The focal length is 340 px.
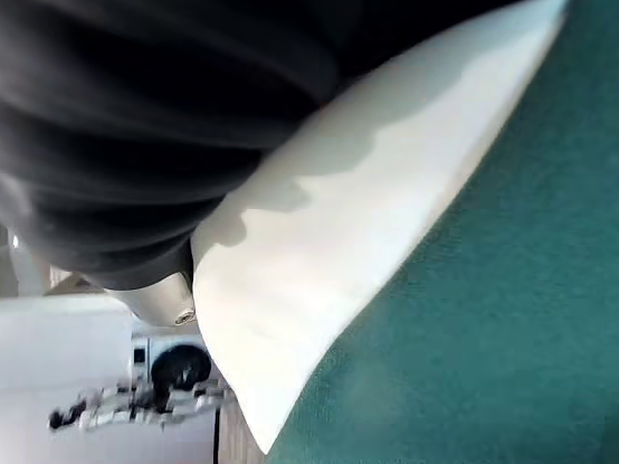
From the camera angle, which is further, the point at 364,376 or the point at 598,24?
the point at 364,376

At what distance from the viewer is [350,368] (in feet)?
0.243

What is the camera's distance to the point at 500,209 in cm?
5.9

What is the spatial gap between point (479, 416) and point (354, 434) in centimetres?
2.7

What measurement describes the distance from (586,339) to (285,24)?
6.8 centimetres

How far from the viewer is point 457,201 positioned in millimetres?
63

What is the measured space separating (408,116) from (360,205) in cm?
1.9

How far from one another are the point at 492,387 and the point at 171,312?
8.6cm

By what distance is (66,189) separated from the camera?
5.2cm

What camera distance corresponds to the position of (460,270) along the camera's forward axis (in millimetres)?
62

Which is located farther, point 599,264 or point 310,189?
point 310,189

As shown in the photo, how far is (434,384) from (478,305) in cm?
1.8

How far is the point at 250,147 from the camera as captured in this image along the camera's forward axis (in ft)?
0.224

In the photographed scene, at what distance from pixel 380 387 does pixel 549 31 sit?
0.233ft

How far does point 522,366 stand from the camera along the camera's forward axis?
0.057 m

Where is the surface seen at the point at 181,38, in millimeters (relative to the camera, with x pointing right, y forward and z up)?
(-18, 48, 27)

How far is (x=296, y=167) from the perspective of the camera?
0.076 metres

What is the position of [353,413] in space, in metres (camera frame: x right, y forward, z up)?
(0.010, 0.074, -0.040)

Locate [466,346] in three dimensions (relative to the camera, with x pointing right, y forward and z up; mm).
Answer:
(29, 61, -21)

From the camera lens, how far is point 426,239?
0.214ft

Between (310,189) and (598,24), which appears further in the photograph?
(310,189)
